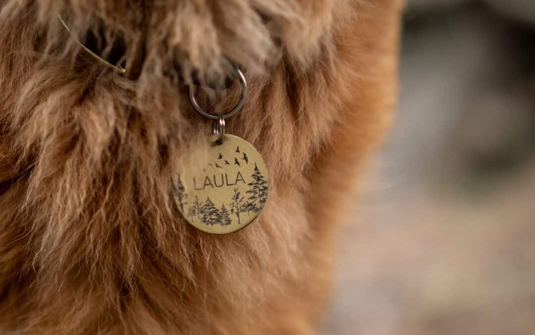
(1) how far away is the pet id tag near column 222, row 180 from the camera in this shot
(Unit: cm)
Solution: About 25 centimetres.
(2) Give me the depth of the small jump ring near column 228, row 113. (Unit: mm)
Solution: About 252 millimetres.
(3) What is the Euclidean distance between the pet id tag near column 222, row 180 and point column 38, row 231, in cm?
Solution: About 6 centimetres.
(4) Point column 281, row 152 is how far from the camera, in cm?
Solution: About 26 centimetres.
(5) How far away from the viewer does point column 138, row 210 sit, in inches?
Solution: About 10 inches.
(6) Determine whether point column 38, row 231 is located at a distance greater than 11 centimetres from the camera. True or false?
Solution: True.
